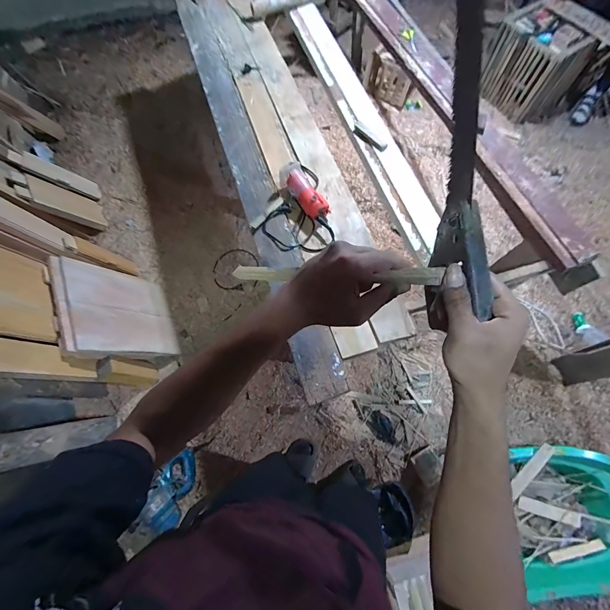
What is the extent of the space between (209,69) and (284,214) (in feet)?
2.907

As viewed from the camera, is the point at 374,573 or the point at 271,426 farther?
the point at 271,426

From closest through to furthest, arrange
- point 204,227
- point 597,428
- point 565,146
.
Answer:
1. point 597,428
2. point 204,227
3. point 565,146

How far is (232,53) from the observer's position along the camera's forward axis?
60.76 inches

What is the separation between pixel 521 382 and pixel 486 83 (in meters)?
1.993

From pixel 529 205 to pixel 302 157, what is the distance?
83.2cm

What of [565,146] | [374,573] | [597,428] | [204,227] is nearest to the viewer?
[374,573]

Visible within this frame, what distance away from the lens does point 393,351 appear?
4.782 feet

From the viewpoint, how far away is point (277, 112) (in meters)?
1.369

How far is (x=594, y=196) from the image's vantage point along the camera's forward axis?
6.186 ft

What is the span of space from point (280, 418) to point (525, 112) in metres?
2.423

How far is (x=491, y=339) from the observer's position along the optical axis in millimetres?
271

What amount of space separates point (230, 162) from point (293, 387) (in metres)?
0.969

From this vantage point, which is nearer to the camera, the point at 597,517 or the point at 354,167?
the point at 597,517

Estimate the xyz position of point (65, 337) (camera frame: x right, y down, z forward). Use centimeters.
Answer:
(-80.9, 11.0, 107.5)

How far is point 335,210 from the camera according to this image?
1.143 meters

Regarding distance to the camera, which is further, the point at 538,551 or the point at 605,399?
the point at 605,399

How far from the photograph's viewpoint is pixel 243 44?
1578mm

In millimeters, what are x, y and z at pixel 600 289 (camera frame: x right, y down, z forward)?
(1532, -79, 1649)

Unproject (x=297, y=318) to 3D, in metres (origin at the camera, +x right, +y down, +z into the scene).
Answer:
(-0.008, 0.014, 0.333)

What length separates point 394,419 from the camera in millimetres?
1365

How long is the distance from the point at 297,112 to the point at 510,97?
1631 millimetres

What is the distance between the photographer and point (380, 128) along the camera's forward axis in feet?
4.295
